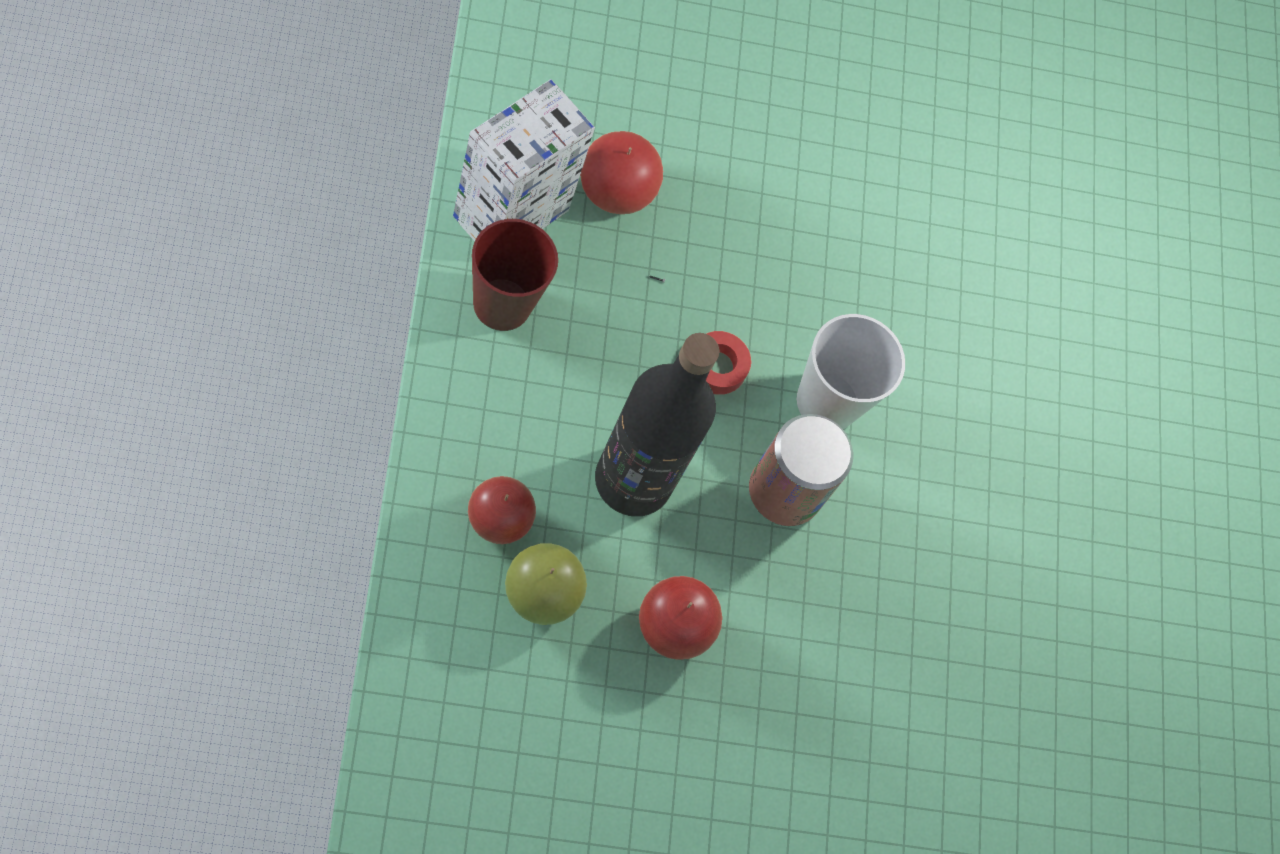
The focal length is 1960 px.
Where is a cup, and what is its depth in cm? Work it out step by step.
Location: (850, 369)
Endpoints: (837, 422), (871, 318)
Apparent size = √((871 - 837)² + (422 - 318)²) = 109 px
True size ≈ 10.4 cm
Distance = focal length · true size / apparent size = 1960 · 10.4 / 109 = 187.0 cm
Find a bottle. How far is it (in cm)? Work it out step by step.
Location: (659, 431)
Endpoints: (624, 404), (701, 442)
Apparent size = √((701 - 624)² + (442 - 404)²) = 86 px
True size ≈ 7.4 cm
Distance = focal length · true size / apparent size = 1960 · 7.4 / 86 = 168.7 cm
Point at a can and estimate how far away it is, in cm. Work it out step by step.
Location: (800, 470)
Endpoints: (768, 449), (833, 492)
Apparent size = √((833 - 768)² + (492 - 449)²) = 78 px
True size ≈ 7.1 cm
Distance = focal length · true size / apparent size = 1960 · 7.1 / 78 = 178.4 cm
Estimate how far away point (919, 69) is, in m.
2.10
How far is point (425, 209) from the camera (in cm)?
297.4
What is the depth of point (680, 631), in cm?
174.5
